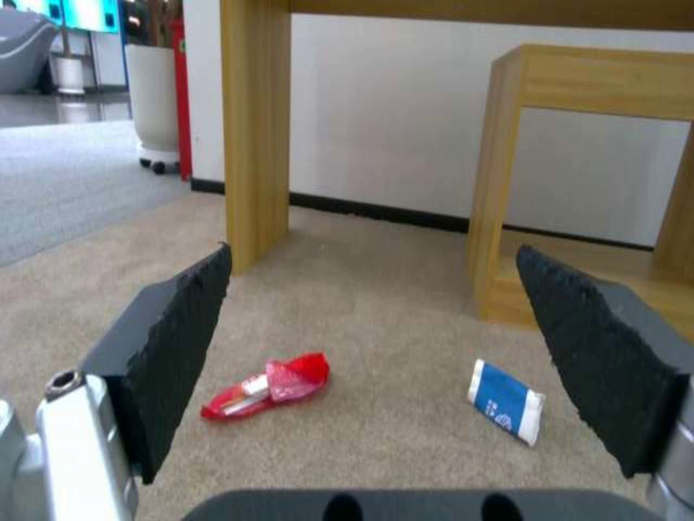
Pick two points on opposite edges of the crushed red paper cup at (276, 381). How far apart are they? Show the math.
Real size ≈ 21.5 cm
Edges: (202, 406), (328, 365)
Size in pixels = √((328 - 202)² + (406 - 365)²) = 133 px
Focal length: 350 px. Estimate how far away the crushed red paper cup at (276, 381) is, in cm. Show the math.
Distance = focal length × real size / size in pixels = 350 × 21.5 / 133 = 56.6 cm
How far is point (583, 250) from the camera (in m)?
1.089
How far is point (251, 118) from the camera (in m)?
0.981
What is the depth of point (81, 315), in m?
0.775
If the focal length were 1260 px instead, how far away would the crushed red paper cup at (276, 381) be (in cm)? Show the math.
Distance = focal length × real size / size in pixels = 1260 × 21.5 / 133 = 203.7 cm
